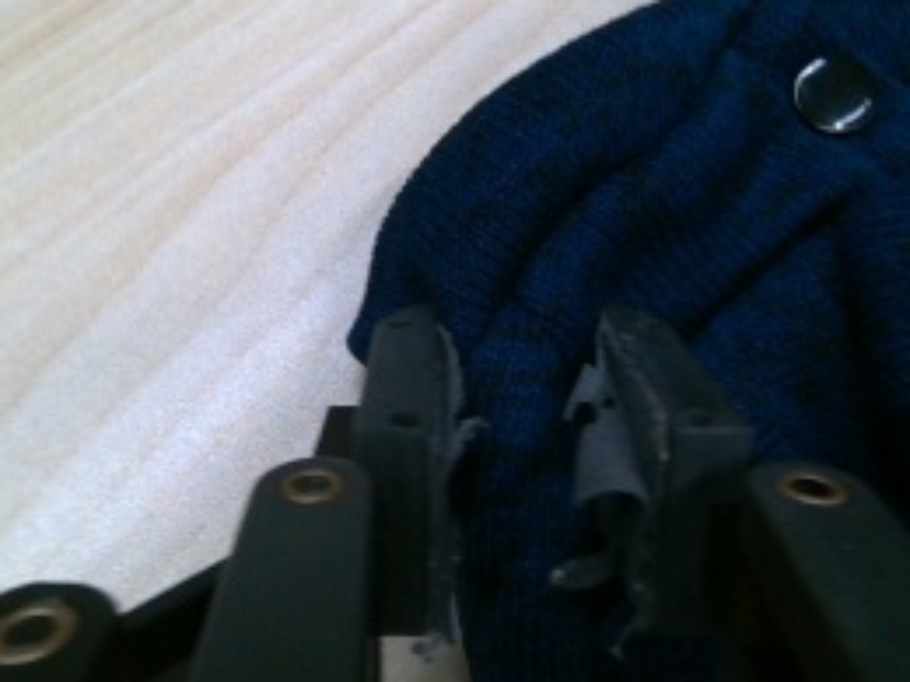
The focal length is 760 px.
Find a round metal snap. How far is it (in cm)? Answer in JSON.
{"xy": [834, 92], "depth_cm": 9.7}
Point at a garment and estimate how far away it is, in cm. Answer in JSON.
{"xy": [834, 316], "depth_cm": 8.8}
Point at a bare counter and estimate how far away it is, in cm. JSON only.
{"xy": [29, 176], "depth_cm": 13.1}
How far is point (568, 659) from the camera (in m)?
0.083
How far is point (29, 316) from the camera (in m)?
0.122
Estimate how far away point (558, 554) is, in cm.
8.6
